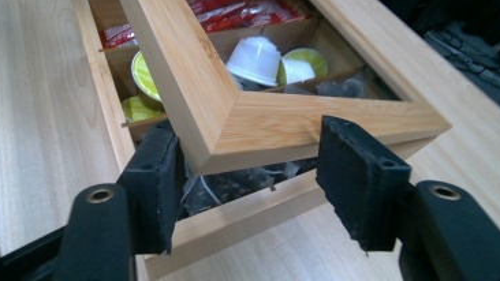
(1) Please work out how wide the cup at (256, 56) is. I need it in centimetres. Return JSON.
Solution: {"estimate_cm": 4.1}
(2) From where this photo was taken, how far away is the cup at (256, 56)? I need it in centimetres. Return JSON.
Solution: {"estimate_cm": 24.6}
